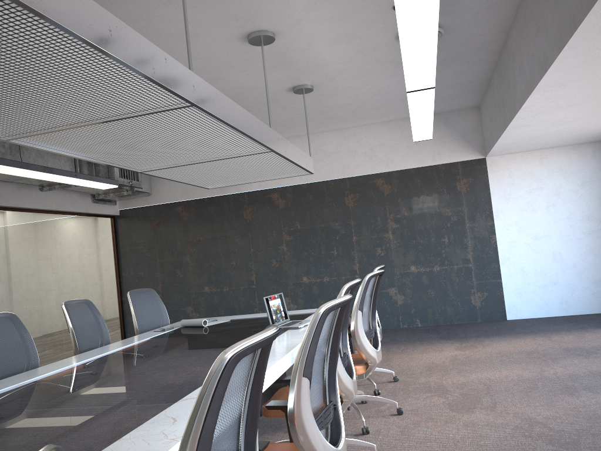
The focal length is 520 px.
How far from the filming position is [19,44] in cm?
209

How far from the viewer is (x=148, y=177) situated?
29.5ft

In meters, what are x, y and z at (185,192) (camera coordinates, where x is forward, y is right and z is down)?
(9.36, -2.07, -0.60)

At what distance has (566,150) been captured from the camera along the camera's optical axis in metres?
7.89

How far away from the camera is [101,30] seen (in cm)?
218

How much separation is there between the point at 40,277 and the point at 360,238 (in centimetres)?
494

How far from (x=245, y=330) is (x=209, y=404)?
132 inches

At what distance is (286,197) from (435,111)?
279 centimetres

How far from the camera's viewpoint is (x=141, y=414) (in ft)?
7.34

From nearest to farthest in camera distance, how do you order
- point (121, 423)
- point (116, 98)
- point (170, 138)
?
point (121, 423) → point (116, 98) → point (170, 138)

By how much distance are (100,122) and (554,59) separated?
3174 millimetres

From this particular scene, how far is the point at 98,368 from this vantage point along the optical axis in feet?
11.4

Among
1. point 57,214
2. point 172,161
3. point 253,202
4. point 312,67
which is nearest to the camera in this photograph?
point 172,161

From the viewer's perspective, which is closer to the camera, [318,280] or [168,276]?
[318,280]

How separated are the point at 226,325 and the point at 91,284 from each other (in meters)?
4.68

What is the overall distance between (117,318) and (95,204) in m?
2.10

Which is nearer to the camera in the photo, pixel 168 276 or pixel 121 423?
pixel 121 423

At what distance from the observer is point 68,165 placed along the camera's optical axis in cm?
697

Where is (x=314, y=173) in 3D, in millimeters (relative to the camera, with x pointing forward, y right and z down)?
(8805, 243, -879)

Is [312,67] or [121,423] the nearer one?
[121,423]

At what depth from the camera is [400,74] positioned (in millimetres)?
6197

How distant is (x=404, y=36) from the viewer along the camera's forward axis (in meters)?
2.79

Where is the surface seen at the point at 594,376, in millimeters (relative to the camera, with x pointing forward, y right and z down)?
(4591, 2591, 1333)
